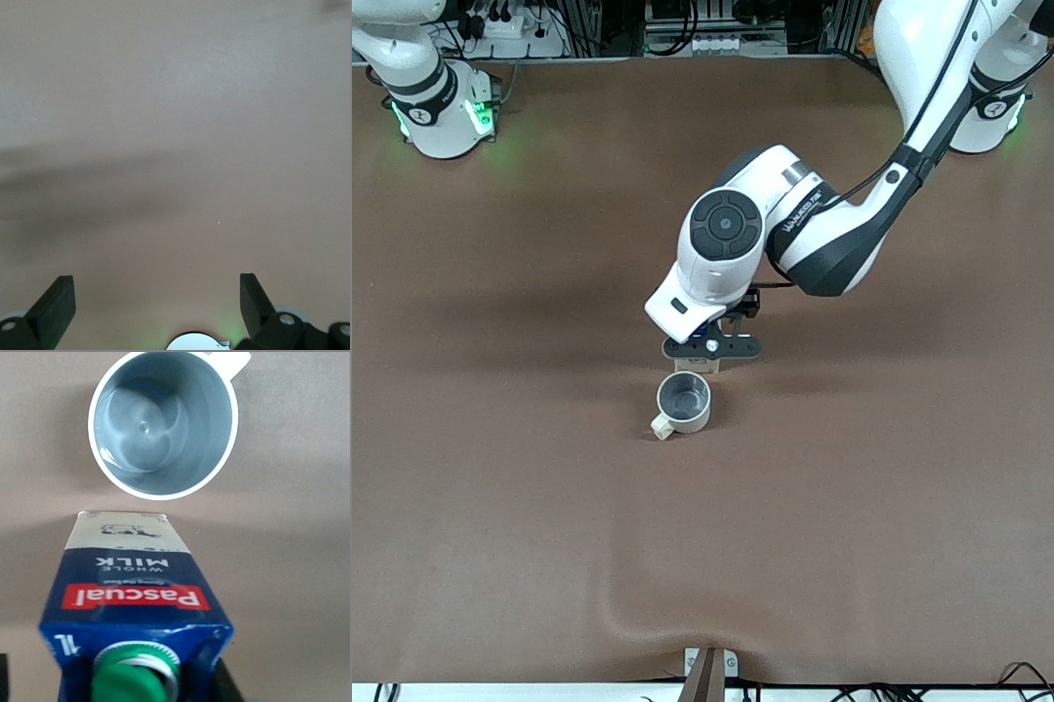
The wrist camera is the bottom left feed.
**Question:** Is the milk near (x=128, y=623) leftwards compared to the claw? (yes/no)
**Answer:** no

